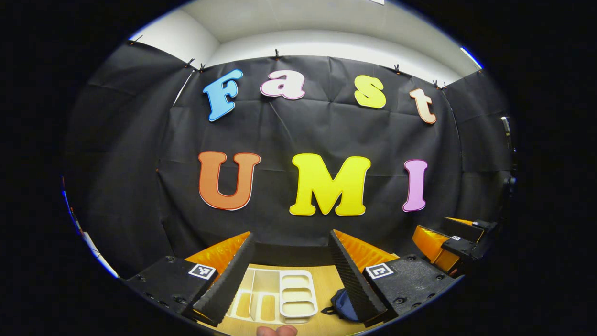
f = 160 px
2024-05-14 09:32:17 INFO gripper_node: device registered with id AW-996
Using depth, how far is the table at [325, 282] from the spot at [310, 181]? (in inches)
21.2 in
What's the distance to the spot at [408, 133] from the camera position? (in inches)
25.9 in
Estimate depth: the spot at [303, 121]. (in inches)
27.0 in
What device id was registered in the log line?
The registered device id was AW-996.
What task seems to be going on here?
A gripper seems to be held over a work surface with a white tray, perhaps getting ready to pick something up.
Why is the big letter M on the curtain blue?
It's yellow, not blue.
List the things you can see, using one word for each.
Letters, curtain, gripper, tray, table, markers, ceiling
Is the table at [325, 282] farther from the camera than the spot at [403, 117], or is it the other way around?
the spot at [403, 117]
